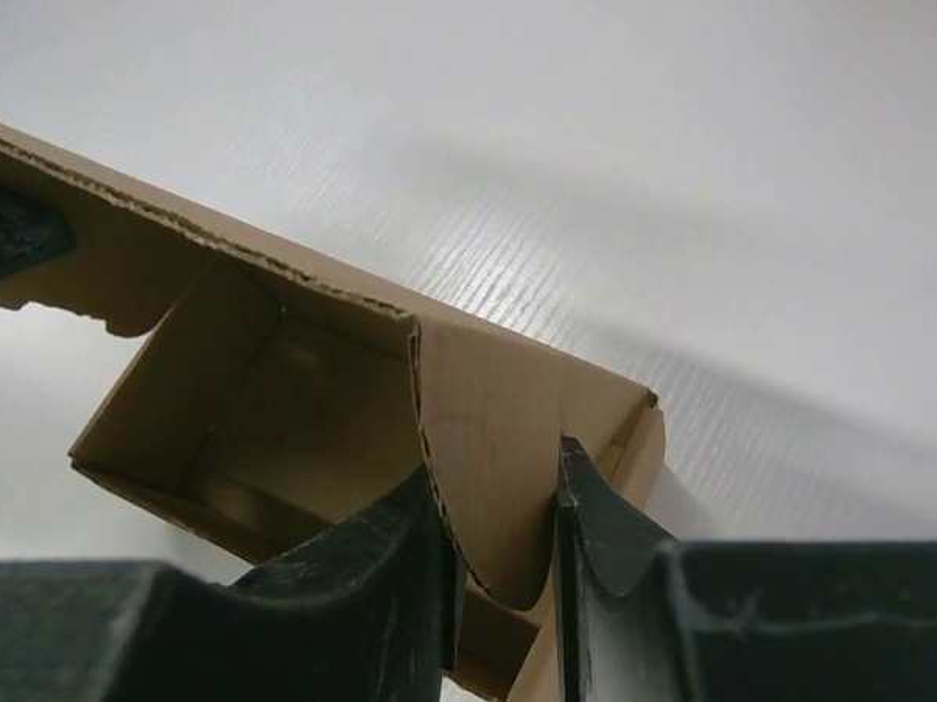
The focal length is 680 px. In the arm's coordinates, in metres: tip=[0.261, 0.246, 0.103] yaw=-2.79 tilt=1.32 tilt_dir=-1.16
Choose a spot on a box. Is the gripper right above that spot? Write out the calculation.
Box: pixel (252, 388)
Going straight down, the gripper lands at: (580, 541)
Gap right in the picture ≈ -0.136 m
Gap up in the picture ≈ 0.068 m
Picture right, in the arm's axes = (cos(yaw), sin(yaw)) = (cos(-2.79), sin(-2.79)) = (-0.939, -0.344)
Picture up, in the arm's axes = (-sin(yaw), cos(yaw)) = (0.344, -0.939)
Move = gap right × picture right + gap up × picture up = -0.136 × (-0.939, -0.344) + 0.068 × (0.344, -0.939) = (0.151, -0.017) m
Goal = tip + move = (0.261, 0.246) + (0.151, -0.017) = (0.412, 0.229) m
Length of the move = √(0.151² + (-0.017)²) = 0.152 m
Lined up (within 0.02 m)? 0.152 ≥ 0.02, so no
